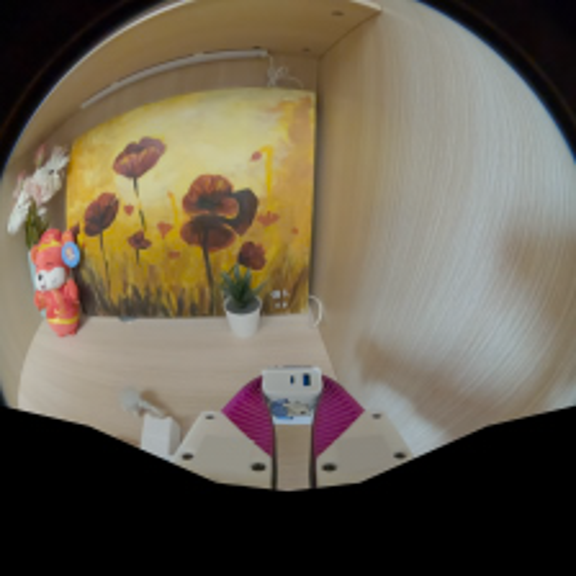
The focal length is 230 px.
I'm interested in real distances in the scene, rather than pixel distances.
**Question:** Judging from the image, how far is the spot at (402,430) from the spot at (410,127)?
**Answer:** 24.4 cm

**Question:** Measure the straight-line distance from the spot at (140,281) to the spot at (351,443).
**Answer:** 39.9 cm

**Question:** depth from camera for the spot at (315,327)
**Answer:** 39.3 cm

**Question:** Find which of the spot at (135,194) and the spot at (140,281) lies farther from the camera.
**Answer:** The spot at (140,281)

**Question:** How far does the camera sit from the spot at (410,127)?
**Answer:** 11.5 cm

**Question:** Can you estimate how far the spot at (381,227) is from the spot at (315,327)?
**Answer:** 24.7 cm

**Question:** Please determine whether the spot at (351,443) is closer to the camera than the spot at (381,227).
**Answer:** Yep

